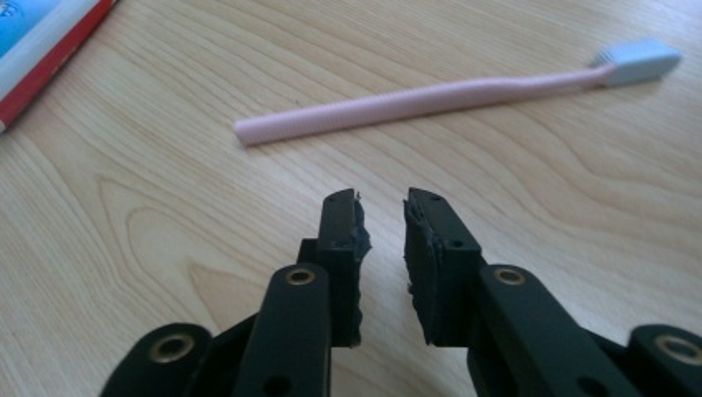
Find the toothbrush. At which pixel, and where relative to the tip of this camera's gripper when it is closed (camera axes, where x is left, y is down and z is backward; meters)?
[431, 100], offset (-0.026, -0.049, -0.043)

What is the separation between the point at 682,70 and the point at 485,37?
0.271ft

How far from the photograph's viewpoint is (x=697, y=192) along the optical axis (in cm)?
12.8

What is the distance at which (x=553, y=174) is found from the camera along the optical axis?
0.455ft

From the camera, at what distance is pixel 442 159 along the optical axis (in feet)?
0.488

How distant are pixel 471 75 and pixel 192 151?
0.135 meters

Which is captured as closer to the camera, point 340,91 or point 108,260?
point 108,260

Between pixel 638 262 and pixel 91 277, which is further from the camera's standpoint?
pixel 91 277

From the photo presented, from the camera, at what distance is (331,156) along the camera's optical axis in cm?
15.7

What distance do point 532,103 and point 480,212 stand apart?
59 mm

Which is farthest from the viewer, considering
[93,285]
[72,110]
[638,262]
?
[72,110]

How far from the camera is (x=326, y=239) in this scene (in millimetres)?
78

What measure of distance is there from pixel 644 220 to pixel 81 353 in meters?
0.209

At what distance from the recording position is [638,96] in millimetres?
150

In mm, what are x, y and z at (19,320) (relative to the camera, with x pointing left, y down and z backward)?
(131, 48, -142)

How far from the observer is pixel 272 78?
0.184m

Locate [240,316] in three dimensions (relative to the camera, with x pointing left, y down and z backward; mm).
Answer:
(40, 43, -130)

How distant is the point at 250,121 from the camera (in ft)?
0.536
